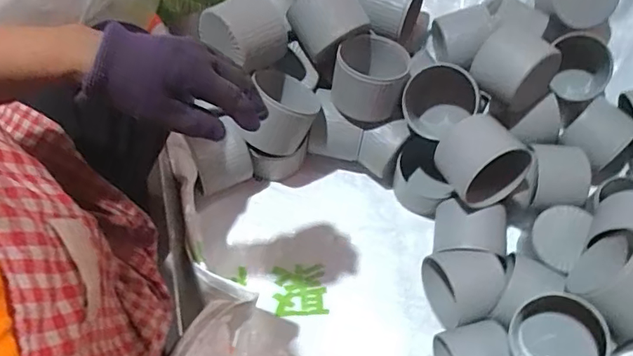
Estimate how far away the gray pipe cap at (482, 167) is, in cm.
72.3
